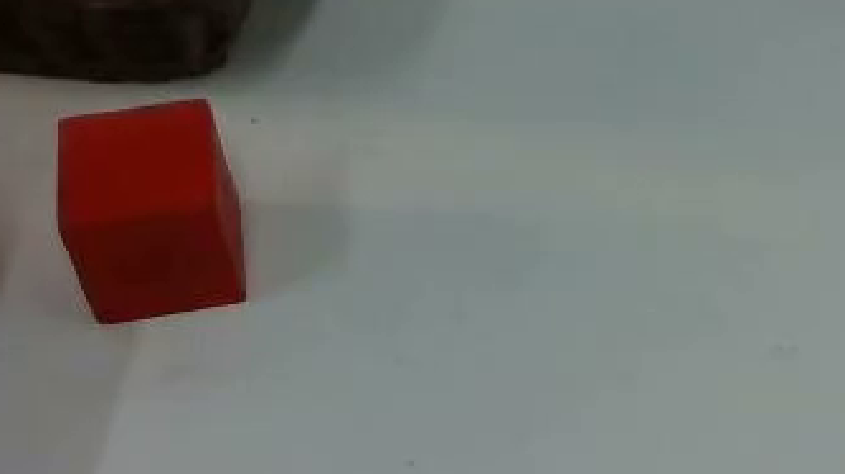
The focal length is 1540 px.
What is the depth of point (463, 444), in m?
0.47
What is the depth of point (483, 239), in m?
0.53
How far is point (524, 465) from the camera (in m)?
0.46
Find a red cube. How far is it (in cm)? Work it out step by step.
Location: (156, 206)
Edges: (132, 109), (163, 315)
Size in the image = √((163 - 132)² + (315 - 109)²) = 208 px
Actual size ≈ 6.6 cm
Depth = focal length × actual size / size in the image = 1540 × 6.6 / 208 = 48.9 cm
